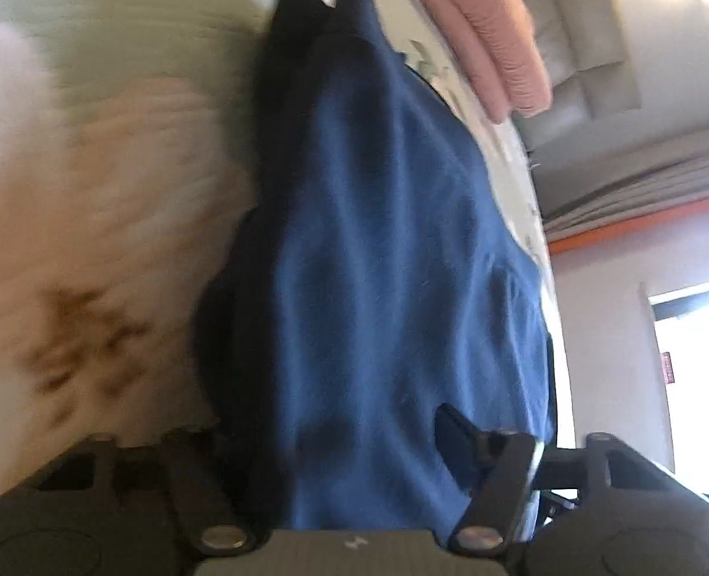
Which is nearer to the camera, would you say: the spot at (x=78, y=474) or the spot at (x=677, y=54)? the spot at (x=78, y=474)
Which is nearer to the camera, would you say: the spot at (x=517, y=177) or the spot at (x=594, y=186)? the spot at (x=517, y=177)
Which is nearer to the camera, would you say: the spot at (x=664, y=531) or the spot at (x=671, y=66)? the spot at (x=664, y=531)
